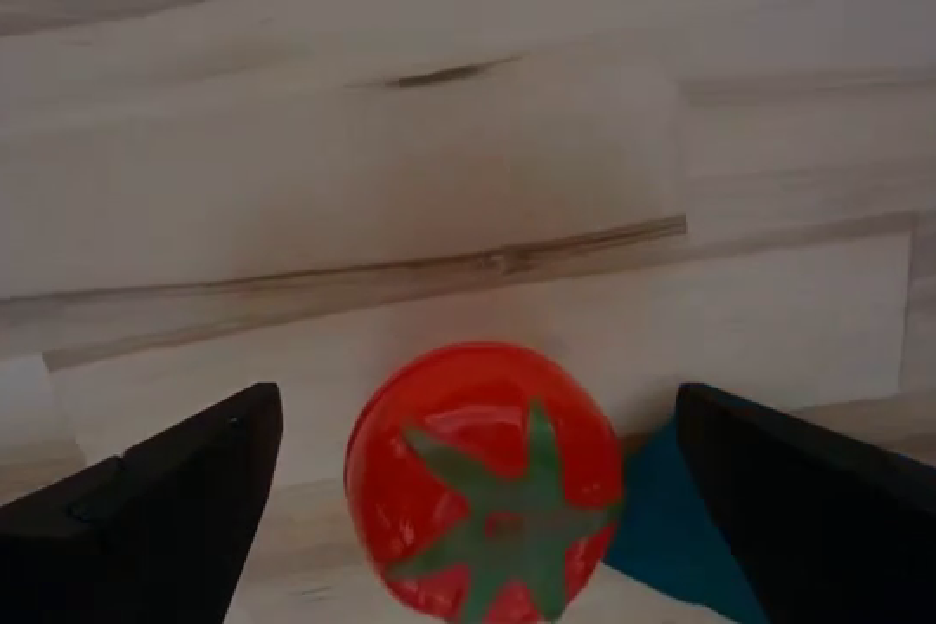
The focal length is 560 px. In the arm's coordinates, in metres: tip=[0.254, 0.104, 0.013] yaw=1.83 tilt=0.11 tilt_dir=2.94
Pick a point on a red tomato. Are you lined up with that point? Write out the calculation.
Red tomato: pixel (482, 481)
Spot straight below the gripper: (481, 415)
Error right in the picture ≈ -0.001 m
Error up in the picture ≈ -0.005 m
Picture right, in the arm's axes = (cos(yaw), sin(yaw)) = (cos(1.83), sin(1.83)) = (-0.256, 0.967)
Picture up, in the arm's axes = (-sin(yaw), cos(yaw)) = (-0.967, -0.256)
Move = error right · picture right + error up · picture up = -0.001 · (-0.256, 0.967) + (-0.005) · (-0.967, -0.256) = (0.005, 0.000) m
New position = tip + move = (0.254, 0.104) + (0.005, 0.000) = (0.259, 0.104) m
Distance to move = √(0.005² + 0.000²) = 0.005 m
Lined up (within 0.02 m)? 0.005 < 0.02, so yes
